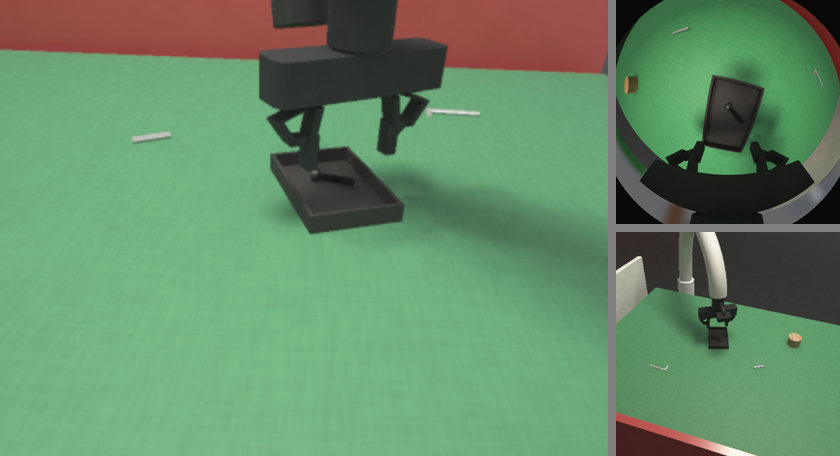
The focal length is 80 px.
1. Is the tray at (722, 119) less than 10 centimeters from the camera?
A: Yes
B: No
B
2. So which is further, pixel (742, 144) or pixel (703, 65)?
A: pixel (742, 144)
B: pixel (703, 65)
A
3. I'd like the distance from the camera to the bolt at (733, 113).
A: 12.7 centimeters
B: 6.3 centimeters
A
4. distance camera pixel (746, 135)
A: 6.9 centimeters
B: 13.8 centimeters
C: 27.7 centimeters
B
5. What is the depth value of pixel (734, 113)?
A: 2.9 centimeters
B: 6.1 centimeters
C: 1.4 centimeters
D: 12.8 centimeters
D
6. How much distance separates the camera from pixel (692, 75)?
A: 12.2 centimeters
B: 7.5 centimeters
A
